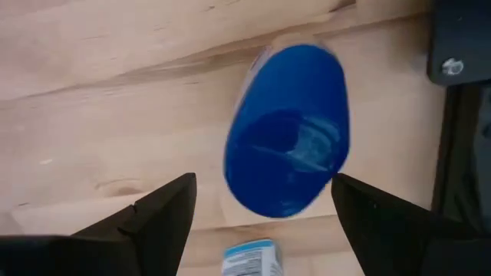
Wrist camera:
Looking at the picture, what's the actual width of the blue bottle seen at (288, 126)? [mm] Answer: 41 mm.
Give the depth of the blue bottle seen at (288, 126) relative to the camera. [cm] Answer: 8.1 cm.
